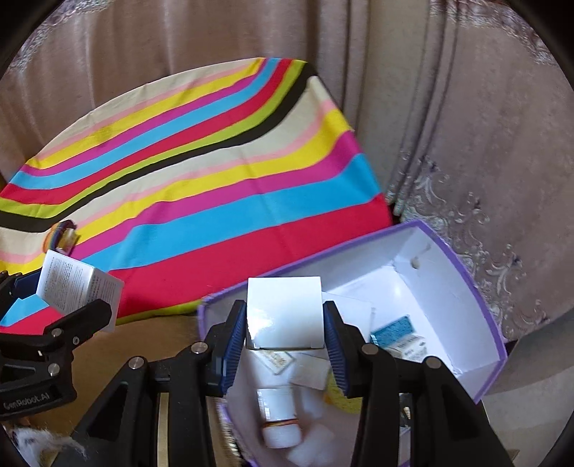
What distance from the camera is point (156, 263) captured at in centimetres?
24.1

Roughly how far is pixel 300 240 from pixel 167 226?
182 millimetres

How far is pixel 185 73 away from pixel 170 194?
0.441 m

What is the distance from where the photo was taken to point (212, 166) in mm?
358

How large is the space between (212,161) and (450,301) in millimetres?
456

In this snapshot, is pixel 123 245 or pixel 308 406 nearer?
pixel 308 406

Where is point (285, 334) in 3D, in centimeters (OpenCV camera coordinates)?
(0.1, 4.5, 10.8)

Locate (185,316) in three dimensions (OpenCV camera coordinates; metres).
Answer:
(-0.104, 0.073, 0.212)

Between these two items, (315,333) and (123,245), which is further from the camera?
(123,245)

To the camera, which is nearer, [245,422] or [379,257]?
[245,422]

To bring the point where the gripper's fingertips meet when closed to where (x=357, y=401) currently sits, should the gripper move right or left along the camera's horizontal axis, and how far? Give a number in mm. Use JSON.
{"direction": "right", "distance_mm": 83}

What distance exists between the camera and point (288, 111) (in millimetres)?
372

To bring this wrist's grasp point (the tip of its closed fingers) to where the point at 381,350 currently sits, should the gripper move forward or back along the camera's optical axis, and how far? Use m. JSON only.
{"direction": "back", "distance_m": 0.057}

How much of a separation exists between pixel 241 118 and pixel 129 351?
0.490m

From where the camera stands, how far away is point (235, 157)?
374 millimetres

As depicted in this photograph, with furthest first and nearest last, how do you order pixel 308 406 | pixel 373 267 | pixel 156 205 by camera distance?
pixel 373 267 > pixel 156 205 > pixel 308 406

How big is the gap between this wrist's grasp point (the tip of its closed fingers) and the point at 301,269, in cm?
11.5

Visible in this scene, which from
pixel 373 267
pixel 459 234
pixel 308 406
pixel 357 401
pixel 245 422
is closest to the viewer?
pixel 245 422

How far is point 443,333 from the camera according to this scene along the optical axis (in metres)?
0.260

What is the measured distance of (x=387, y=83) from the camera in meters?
0.537

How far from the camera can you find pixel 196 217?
28.4cm

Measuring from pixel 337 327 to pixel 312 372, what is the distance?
18.0 centimetres

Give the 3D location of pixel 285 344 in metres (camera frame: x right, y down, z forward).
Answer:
(0.001, 0.049, 0.106)

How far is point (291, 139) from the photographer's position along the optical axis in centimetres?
37.4

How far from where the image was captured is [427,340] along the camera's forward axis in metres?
0.272

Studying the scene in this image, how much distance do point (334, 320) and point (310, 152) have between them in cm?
32.4

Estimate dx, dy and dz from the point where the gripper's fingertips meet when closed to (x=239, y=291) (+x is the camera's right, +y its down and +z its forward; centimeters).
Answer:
(-4.5, 0.8, 9.1)
